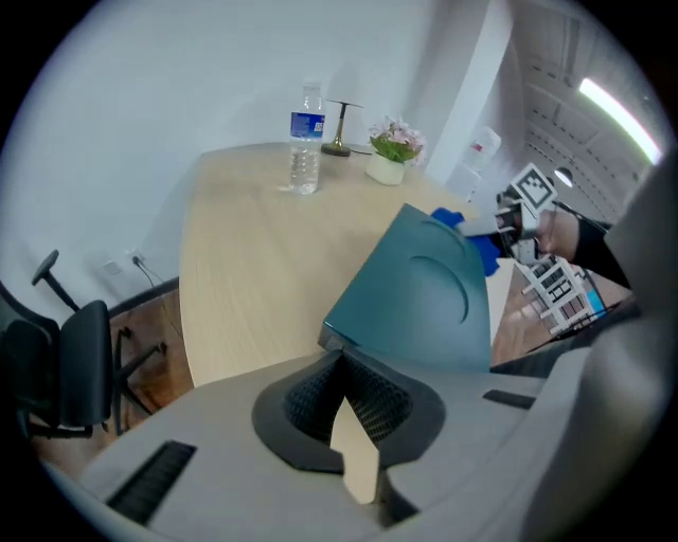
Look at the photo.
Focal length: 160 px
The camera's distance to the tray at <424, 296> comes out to 14.5 cm.
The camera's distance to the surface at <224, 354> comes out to 12.6 cm.
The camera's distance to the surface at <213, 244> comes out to 20.5 cm.
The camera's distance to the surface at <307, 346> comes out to 15.1 cm.
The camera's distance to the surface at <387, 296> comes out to 14.0 cm.
